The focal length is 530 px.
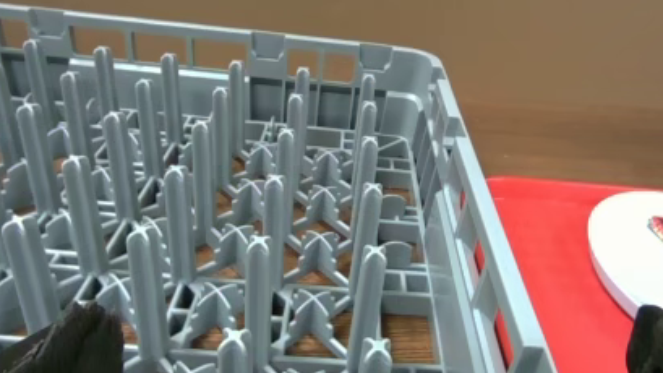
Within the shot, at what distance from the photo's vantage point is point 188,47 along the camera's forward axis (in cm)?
46.2

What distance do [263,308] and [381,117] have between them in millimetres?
259

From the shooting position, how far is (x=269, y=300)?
25.8 centimetres

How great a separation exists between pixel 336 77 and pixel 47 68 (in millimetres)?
251

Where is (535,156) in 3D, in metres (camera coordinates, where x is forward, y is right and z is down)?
(0.517, 0.207, -0.030)

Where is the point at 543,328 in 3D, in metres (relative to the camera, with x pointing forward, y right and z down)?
(0.327, 0.134, 0.089)

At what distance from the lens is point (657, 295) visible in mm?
349

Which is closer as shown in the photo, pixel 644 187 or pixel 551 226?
pixel 551 226

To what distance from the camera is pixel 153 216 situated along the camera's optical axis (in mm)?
379

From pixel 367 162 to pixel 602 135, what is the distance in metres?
0.375

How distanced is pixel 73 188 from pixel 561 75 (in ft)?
1.788

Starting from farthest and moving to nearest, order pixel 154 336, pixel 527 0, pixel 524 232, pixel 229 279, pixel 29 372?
pixel 527 0 → pixel 524 232 → pixel 229 279 → pixel 154 336 → pixel 29 372

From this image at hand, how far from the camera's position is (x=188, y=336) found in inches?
11.60

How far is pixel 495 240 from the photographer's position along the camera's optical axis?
239 mm

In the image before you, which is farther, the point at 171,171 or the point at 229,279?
the point at 229,279

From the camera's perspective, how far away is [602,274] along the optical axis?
358 mm

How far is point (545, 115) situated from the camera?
59.7 cm

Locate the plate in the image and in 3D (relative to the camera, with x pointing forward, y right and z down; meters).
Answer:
[634,244], at (0.394, 0.236, 0.045)
